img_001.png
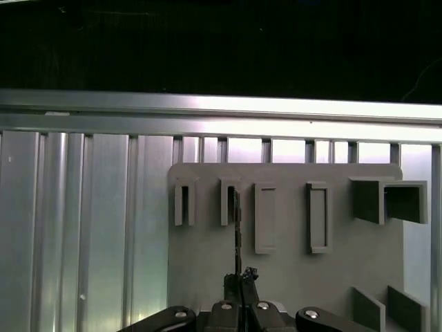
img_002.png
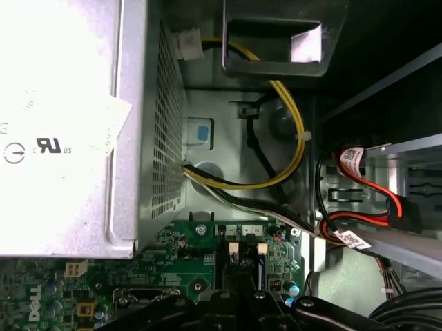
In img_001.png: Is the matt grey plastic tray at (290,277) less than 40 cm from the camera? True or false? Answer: True
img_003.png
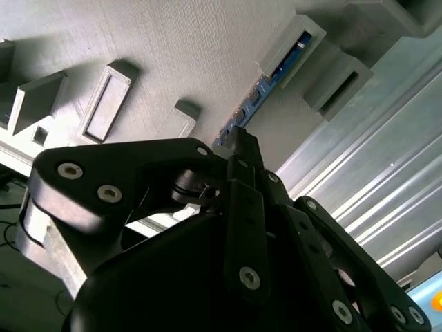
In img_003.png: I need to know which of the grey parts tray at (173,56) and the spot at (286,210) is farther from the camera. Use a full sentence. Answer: For the grey parts tray at (173,56) versus the spot at (286,210), the deeper object is the grey parts tray at (173,56).
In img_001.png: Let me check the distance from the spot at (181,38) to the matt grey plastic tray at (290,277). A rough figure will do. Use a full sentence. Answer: The estimated distance from the matt grey plastic tray at (290,277) to the spot at (181,38) is 101 cm.
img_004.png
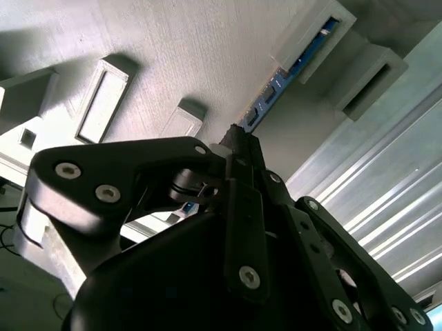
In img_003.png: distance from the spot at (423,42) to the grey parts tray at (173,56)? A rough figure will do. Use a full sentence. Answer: The distance separating the spot at (423,42) and the grey parts tray at (173,56) is roughly 15 cm.
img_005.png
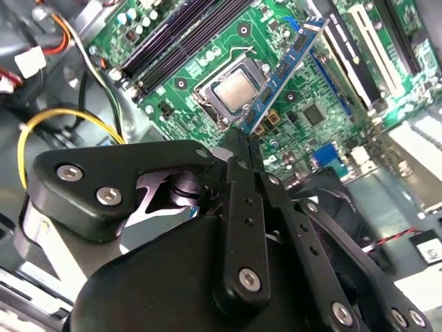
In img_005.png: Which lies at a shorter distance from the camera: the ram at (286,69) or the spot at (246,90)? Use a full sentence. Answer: Of the ram at (286,69) and the spot at (246,90), nearest the camera position is the ram at (286,69).
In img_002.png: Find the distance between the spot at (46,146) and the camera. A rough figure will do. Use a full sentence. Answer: Seen from the camera, the spot at (46,146) lies at a depth of 7 cm.
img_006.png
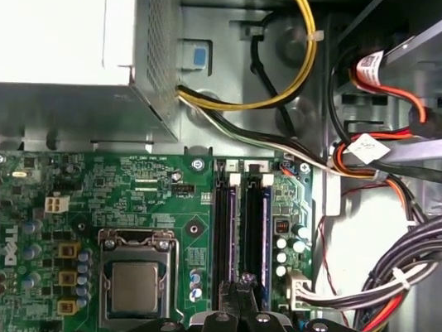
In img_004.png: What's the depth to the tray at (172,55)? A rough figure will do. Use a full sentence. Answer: Measured from the camera, the tray at (172,55) is 15 cm away.
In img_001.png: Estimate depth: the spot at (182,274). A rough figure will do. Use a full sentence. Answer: In camera coordinates, the spot at (182,274) has a depth of 23 cm.
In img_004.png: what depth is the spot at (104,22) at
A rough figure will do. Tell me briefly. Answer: The camera depth at the spot at (104,22) is 14 cm.
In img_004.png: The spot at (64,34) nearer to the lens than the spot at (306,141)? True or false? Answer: True
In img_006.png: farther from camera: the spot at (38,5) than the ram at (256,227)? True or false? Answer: False
